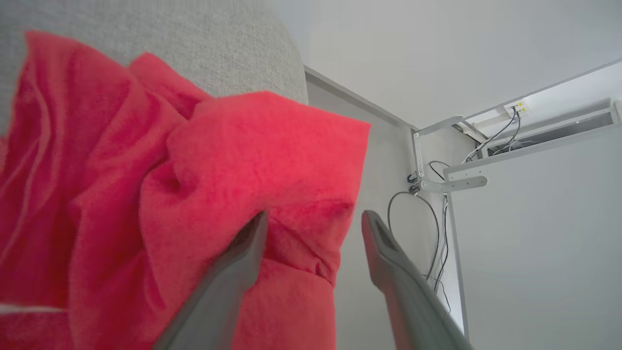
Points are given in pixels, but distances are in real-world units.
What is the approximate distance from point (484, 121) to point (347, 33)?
1.000 m

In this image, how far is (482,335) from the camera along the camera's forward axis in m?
0.755

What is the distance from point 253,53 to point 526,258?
939mm

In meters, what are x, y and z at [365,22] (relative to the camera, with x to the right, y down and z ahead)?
(0.126, -0.347, 0.541)

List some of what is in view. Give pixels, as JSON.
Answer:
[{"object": "garment", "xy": [170, 195]}]

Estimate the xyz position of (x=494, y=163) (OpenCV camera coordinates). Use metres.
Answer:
(0.645, -0.038, 0.829)

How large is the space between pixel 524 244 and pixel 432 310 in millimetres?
930

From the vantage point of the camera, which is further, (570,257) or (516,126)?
(516,126)

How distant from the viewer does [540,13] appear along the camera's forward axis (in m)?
0.486

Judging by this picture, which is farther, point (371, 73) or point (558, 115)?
point (558, 115)

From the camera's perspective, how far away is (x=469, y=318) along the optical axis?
0.796 m

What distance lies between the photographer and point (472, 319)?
0.787m

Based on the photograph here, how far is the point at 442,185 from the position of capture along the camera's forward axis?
0.945 metres

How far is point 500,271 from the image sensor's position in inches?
29.80

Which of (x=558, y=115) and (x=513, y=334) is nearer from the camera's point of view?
(x=513, y=334)

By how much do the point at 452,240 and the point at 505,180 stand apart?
11.00 inches

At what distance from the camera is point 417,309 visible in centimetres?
6.3

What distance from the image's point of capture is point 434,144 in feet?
3.613
